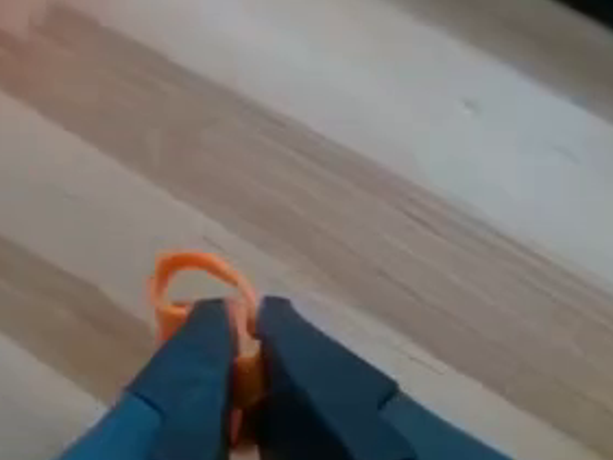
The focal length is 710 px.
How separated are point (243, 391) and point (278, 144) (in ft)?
0.262

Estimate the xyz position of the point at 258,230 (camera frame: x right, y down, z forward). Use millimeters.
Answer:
(-11, 0, 153)

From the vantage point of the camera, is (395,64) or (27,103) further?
(395,64)

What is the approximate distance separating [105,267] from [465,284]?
0.076m

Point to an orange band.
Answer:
(197, 280)

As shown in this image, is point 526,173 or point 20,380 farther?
point 526,173

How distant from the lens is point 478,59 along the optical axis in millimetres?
179

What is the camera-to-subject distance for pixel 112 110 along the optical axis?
15.4cm

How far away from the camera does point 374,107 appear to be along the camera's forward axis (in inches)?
6.64

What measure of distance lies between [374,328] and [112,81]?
0.079 meters

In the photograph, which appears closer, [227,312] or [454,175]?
[227,312]

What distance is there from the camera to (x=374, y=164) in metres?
0.164

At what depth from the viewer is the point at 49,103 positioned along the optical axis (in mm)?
152

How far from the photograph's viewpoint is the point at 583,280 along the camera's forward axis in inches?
6.50

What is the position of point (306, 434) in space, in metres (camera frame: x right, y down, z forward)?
(0.000, 0.021, 0.074)

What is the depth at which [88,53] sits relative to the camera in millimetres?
158

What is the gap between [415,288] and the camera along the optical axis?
0.512 ft

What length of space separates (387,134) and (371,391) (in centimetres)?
9.9
